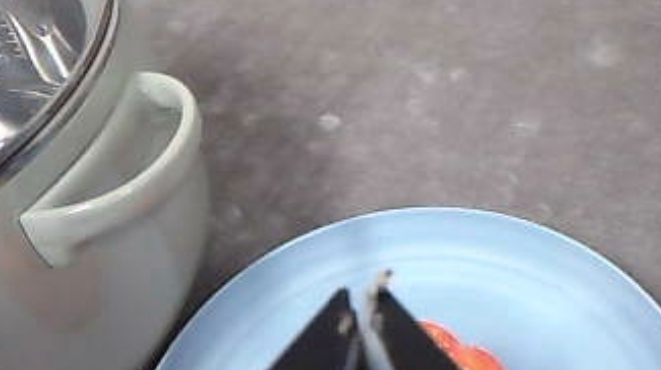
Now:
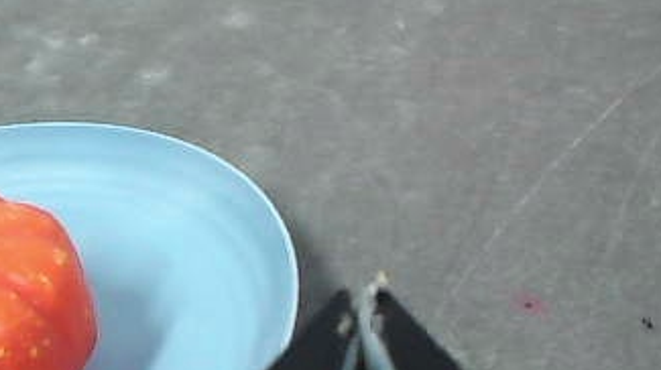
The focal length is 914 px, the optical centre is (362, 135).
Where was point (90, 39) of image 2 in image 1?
[460, 74]
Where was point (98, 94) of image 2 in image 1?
[476, 145]
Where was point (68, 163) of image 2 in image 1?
[469, 245]
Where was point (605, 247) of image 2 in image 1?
out of view
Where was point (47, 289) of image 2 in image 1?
out of view
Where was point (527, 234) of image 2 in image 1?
out of view
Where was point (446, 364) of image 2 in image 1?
on the gripper
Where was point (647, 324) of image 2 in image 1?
out of view
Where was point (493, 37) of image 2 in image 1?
out of view
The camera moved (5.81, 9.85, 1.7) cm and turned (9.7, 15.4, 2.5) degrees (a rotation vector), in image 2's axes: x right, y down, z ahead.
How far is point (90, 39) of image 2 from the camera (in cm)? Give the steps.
Same point in image 1: (460, 74)
Lens distortion: small
Corrected for the turn = (460, 74) rotated by (-9.7, -15.4, -2.5) degrees = (213, 231)
Parallax in y = 231 - 39 = 192 px
Pixels from centre = 231 - 135 = 96 px
Depth = (focal length · move down - pixels from centre · move ahead) / parallax = (914 · 9.85 - 96 · 1.7) / 192 = (9002.9 - 163.2) / 192 = 8839.7 / 192 = 46.0 cm
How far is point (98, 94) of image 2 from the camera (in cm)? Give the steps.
Same point in image 1: (476, 145)
Lens distortion: small
Corrected for the turn = (476, 145) rotated by (-9.7, -15.4, -2.5) degrees = (232, 303)
Parallax in y = 303 - 94 = 209 px
Pixels from centre = 303 - 135 = 168 px
Depth = (focal length · move down - pixels from centre · move ahead) / parallax = (914 · 9.85 - 168 · 1.7) / 209 = (9002.9 - 285.6) / 209 = 8717.3 / 209 = 41.7 cm
